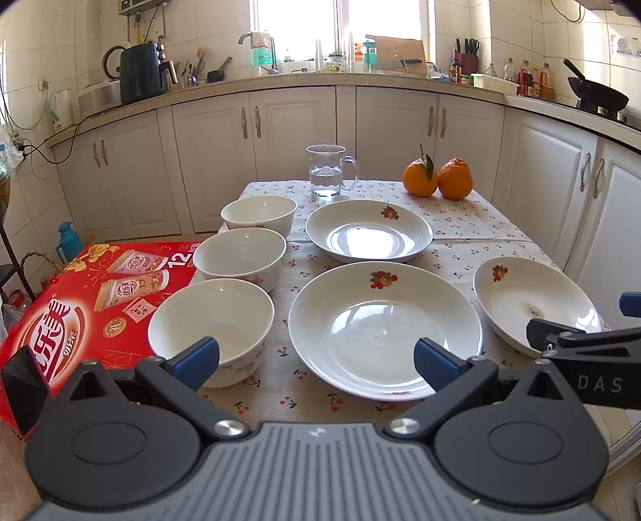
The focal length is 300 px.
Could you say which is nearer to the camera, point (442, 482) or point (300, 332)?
point (442, 482)

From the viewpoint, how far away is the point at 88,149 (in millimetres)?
1138

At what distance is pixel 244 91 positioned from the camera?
1.09m

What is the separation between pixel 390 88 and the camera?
1.09 meters

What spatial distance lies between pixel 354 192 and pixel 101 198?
1.48m

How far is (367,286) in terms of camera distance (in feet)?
1.09

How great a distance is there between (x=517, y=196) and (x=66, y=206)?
96.35 inches

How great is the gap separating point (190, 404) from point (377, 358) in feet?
0.70

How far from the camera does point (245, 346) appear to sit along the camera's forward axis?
266 millimetres

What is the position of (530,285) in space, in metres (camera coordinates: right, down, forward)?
(0.285, 0.021, 0.325)

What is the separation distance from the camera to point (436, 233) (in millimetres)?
466

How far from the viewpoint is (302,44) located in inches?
54.45

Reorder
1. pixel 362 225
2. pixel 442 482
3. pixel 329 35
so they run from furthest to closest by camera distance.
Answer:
pixel 329 35 → pixel 362 225 → pixel 442 482

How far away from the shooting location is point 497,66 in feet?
3.69

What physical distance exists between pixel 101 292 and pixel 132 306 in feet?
0.30

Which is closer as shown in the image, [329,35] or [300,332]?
[300,332]

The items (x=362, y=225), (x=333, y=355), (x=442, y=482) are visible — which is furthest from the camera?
(x=362, y=225)

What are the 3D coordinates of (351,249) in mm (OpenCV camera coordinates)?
(48, -27, 417)

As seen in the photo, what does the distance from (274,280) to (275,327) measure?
0.05 metres

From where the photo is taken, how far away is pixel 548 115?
76.5 cm

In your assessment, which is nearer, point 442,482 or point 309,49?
point 442,482

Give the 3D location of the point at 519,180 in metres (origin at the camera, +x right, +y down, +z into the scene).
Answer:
(0.932, -0.409, 1.104)

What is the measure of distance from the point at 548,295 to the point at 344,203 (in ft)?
1.14
